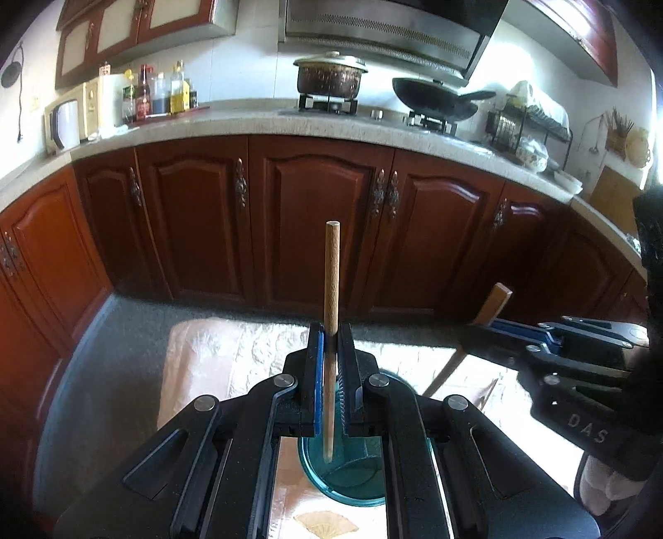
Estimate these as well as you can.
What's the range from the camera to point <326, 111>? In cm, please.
71.4 centimetres.
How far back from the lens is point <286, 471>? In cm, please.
23.1 centimetres or so.
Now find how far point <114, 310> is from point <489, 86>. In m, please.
Best guess: 2.197 metres.
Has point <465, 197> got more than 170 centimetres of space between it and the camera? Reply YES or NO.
NO
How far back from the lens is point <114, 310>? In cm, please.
Estimated at 93.6 centimetres.
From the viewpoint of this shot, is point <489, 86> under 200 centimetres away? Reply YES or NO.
YES
